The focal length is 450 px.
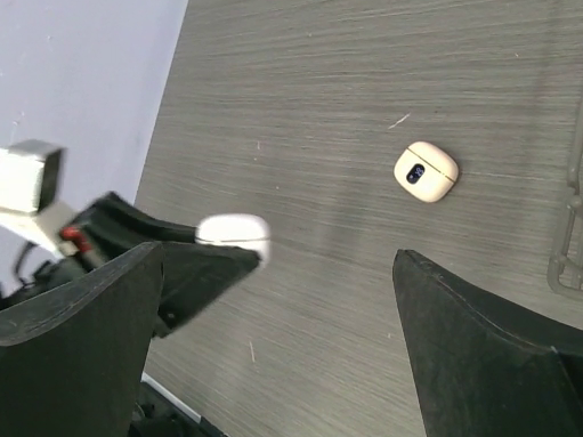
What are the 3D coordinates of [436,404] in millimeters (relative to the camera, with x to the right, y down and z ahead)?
(36, 46, 111)

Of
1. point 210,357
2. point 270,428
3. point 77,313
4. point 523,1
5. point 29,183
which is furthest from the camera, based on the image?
point 210,357

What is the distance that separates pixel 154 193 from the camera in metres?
0.67

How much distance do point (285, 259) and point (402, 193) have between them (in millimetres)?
149

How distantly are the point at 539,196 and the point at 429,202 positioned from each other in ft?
0.28

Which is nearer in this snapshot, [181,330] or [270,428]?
[270,428]

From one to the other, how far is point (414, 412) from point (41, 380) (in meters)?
0.36

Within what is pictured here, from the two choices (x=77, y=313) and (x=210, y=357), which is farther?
(x=210, y=357)

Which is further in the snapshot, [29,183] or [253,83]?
[253,83]

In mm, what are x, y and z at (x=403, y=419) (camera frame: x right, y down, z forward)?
(95, 171, 384)

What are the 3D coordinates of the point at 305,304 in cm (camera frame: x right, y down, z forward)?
(1.4, 8.9, 46.7)

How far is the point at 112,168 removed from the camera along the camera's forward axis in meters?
0.74

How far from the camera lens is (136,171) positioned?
720mm

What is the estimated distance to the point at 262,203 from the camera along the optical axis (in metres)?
0.53

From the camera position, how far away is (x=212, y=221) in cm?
33.0

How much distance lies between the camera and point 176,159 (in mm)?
651

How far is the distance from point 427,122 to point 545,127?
0.10 meters

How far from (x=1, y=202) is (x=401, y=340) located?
0.33 meters

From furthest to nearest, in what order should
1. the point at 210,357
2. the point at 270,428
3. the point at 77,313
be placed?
1. the point at 210,357
2. the point at 270,428
3. the point at 77,313

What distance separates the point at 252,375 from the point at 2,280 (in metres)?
0.42

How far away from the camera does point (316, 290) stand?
18.13 inches

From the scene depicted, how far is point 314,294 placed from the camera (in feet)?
1.51

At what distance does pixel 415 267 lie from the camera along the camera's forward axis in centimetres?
12.9
